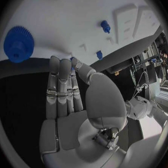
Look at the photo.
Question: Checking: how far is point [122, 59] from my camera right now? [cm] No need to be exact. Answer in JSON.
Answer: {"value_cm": 37}

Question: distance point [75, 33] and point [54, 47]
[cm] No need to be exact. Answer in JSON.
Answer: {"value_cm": 5}

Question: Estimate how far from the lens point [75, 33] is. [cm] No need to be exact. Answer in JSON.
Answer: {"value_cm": 8}

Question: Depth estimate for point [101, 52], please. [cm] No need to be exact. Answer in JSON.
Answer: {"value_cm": 16}

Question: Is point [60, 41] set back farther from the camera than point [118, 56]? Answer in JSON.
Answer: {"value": false}

